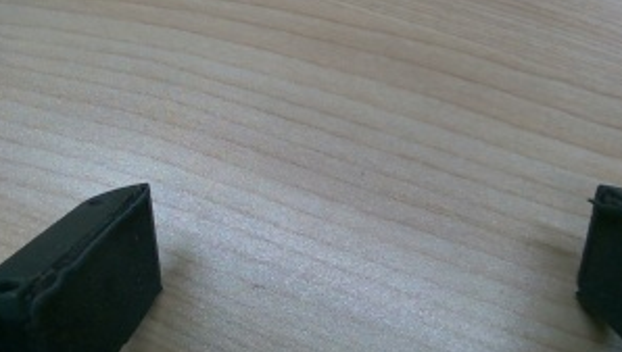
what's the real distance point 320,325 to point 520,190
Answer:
0.057 m
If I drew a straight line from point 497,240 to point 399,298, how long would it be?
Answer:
0.027 m
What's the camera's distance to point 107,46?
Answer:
0.130 m
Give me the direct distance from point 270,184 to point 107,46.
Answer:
0.065 m
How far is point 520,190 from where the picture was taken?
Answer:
0.107 m
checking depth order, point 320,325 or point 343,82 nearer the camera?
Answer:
point 320,325
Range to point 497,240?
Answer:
0.102 m
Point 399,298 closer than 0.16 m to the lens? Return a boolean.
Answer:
true
